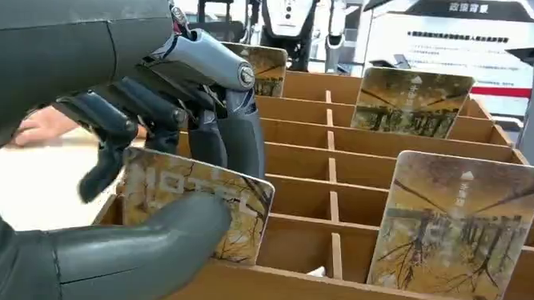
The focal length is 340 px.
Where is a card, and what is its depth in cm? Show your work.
Location: (463, 201)
Edge pixels: (384, 214), (525, 237)
Span in pixels = sqrt((525 - 384)^2 + (237 - 214)^2) = 143 px
True span ≈ 5.2 cm
Distance = focal length * true span / span in pixels = 340 * 5.2 / 143 = 12.4 cm
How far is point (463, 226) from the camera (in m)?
0.13
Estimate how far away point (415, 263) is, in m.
0.13
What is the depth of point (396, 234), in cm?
13.0
